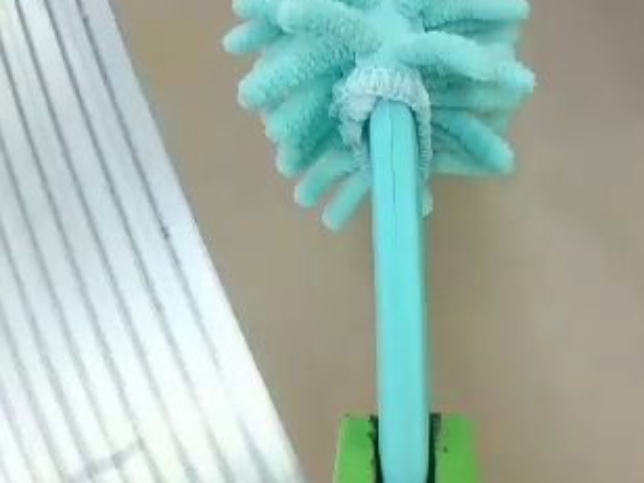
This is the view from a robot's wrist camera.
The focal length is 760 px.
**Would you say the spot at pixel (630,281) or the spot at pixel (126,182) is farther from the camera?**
The spot at pixel (126,182)

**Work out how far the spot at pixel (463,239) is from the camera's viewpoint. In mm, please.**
441 millimeters

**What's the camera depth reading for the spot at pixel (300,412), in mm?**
464 millimeters

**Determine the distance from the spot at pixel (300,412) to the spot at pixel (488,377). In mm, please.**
118 millimeters

